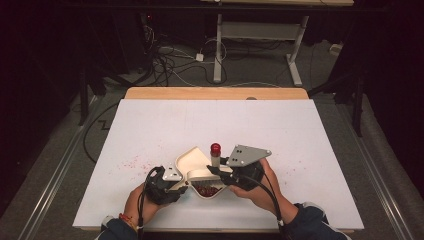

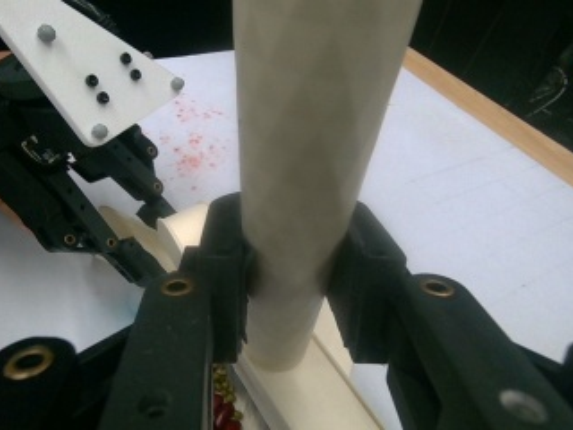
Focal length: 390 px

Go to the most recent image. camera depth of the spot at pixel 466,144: 41.7 cm
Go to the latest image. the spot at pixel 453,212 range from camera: 34.1 cm
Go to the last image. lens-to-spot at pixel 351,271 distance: 8.2 cm
